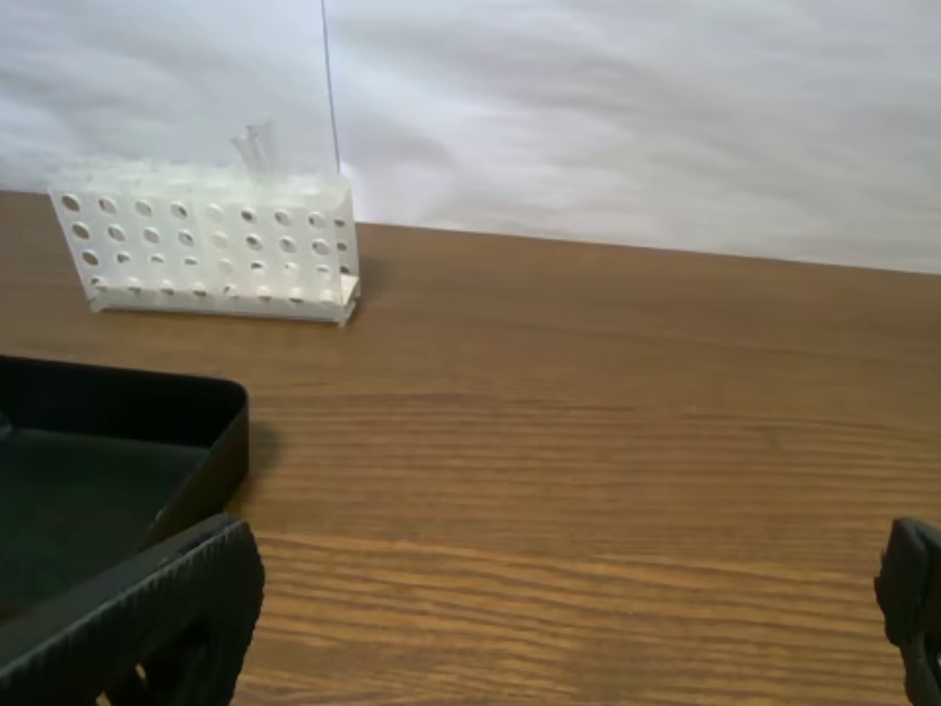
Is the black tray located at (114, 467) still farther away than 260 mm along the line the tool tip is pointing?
no
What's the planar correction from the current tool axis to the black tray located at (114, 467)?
left 23.7 cm, then down 13.1 cm
